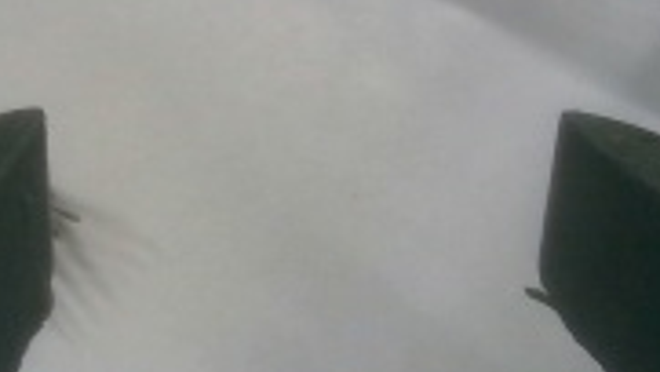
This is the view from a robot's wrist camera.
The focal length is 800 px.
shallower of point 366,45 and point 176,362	Point 176,362.
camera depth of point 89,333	18.4 cm.
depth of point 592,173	9.5 cm.
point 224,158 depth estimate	20.8 cm.
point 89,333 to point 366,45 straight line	10.7 cm.
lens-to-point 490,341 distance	17.7 cm.
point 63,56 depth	23.3 cm.
